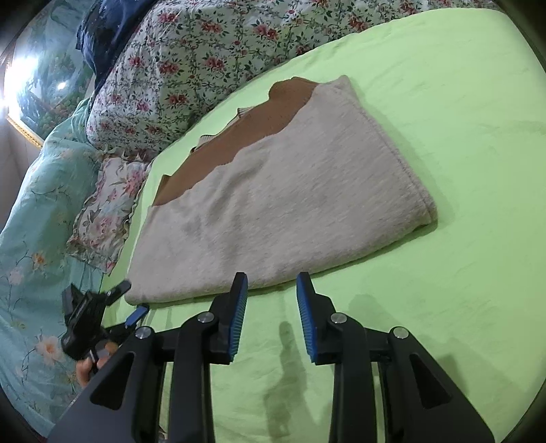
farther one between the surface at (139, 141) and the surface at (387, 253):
surface at (139, 141)
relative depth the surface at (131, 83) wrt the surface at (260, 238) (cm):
17
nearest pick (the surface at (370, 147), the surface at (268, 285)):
surface at (370, 147)
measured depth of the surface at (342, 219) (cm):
15
